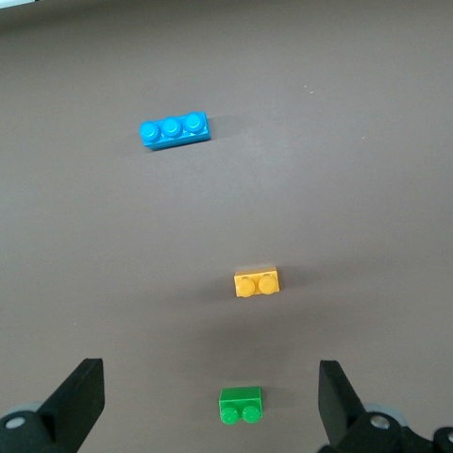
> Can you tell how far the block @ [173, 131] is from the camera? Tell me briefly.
It's 50.8cm away.
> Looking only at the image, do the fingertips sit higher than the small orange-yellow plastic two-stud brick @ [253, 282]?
No.
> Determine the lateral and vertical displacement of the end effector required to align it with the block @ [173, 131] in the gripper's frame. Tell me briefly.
Move 7.8cm left and 16.9cm up.
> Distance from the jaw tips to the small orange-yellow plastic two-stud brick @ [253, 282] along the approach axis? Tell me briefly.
The small orange-yellow plastic two-stud brick @ [253, 282] is 35.0cm ahead.
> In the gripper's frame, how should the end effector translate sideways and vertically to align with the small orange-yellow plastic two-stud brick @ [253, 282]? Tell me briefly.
Move the gripper 3.4cm right and 4.2cm down.
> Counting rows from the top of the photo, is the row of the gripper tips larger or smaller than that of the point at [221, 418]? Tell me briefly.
The row number is smaller for the gripper tips.
